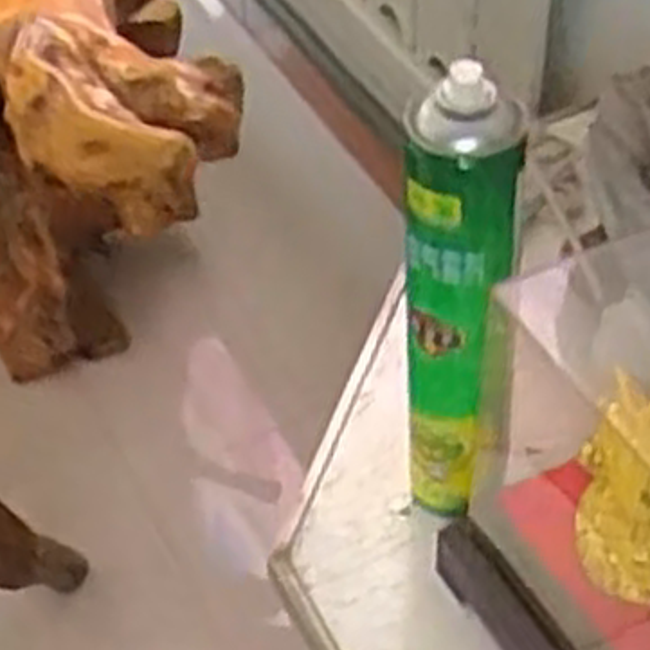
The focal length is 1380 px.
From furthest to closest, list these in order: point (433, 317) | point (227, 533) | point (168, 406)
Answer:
point (227, 533)
point (168, 406)
point (433, 317)

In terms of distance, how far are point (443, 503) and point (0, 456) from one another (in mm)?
1059

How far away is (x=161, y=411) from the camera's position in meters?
1.796

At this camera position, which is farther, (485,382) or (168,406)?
(168,406)

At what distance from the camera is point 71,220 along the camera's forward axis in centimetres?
164.2

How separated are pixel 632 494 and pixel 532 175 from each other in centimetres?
46.4

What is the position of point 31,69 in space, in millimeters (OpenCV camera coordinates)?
(-202, -175, 977)

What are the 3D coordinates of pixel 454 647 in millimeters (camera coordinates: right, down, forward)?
(80, 198, 835)

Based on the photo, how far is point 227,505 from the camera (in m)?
2.011

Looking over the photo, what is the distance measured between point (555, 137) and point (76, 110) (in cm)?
42.2

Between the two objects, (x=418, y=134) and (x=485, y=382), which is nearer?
(x=418, y=134)

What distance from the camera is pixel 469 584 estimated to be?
846mm

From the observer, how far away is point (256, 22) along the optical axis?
2.069m

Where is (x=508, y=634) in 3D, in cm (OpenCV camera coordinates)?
(11.1, 18.6, 82.0)

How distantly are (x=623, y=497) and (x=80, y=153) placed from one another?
0.436 metres

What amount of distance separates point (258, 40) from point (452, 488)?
1.329 m

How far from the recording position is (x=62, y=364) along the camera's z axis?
1792 millimetres

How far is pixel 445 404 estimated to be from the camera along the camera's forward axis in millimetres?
837

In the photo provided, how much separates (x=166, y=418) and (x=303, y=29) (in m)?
0.591

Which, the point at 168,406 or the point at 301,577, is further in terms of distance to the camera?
the point at 168,406

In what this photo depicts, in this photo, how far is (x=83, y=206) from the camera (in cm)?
162.9

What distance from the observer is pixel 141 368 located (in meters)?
1.792

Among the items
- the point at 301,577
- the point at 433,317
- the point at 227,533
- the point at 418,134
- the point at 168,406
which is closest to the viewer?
the point at 418,134
